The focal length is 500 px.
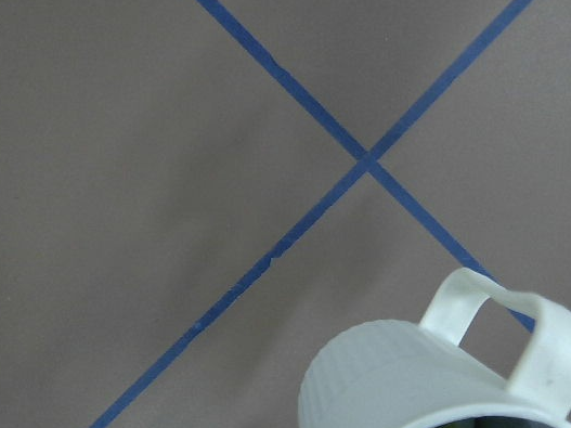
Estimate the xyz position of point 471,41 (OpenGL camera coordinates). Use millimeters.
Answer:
(129, 119, -355)

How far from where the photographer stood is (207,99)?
36.1cm

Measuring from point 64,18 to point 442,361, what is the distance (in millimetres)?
327

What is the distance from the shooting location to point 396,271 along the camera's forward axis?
1.272 feet

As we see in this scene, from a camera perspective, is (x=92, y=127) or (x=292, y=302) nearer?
(x=92, y=127)

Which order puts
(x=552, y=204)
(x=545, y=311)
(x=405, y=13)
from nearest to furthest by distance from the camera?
(x=545, y=311) → (x=405, y=13) → (x=552, y=204)

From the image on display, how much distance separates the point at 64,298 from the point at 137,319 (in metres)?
0.058

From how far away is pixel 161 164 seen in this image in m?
0.369

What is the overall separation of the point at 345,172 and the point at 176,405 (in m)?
0.234

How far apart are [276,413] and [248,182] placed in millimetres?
193

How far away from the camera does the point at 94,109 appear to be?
1.185 ft

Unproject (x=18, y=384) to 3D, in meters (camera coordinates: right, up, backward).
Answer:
(-0.218, -0.139, -0.403)

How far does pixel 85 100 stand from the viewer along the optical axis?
0.360 meters

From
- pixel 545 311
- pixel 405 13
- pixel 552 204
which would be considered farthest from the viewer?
pixel 552 204

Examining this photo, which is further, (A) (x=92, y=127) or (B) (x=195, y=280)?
(B) (x=195, y=280)

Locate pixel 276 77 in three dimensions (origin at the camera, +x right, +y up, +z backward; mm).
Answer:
(-6, 96, -359)

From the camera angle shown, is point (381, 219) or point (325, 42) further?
point (381, 219)

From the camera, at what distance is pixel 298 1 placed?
0.349m

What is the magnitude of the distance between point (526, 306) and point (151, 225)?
0.899 feet

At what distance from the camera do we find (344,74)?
0.358 meters

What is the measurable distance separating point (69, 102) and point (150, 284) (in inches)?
5.71

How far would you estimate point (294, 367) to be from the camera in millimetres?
403

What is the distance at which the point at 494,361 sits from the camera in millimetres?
403
